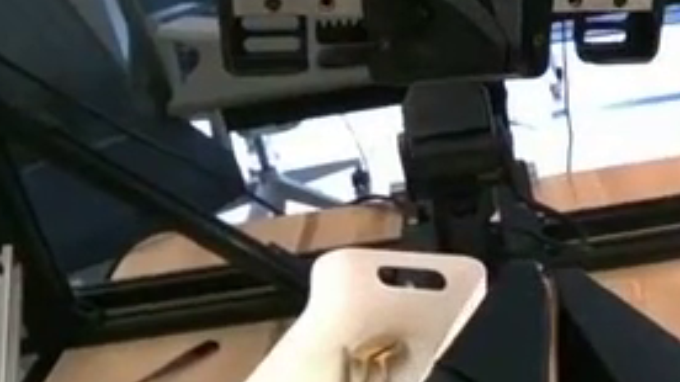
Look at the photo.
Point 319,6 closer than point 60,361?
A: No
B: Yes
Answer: B
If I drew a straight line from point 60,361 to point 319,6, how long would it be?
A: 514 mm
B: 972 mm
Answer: A
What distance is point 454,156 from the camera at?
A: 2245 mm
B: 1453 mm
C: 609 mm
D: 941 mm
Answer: C
